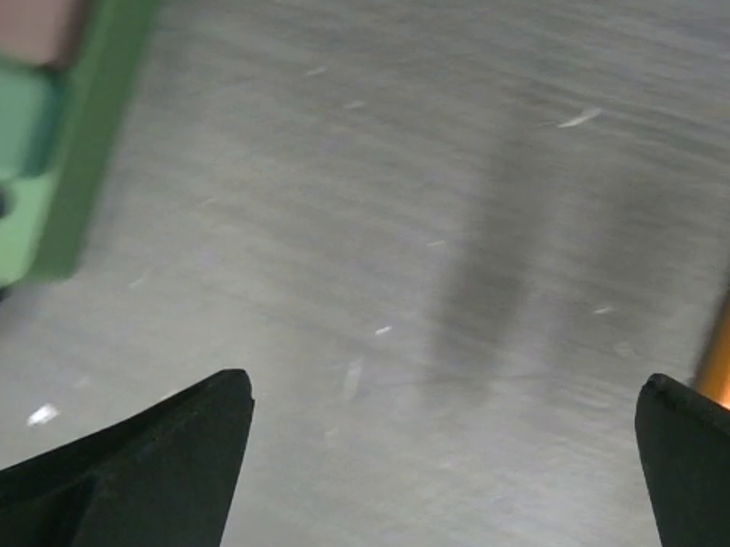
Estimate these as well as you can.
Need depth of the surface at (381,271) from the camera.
10.6 inches
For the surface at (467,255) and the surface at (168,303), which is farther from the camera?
the surface at (168,303)
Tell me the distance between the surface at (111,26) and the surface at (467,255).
6.5 inches
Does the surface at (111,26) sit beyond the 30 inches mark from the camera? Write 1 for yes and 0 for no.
0
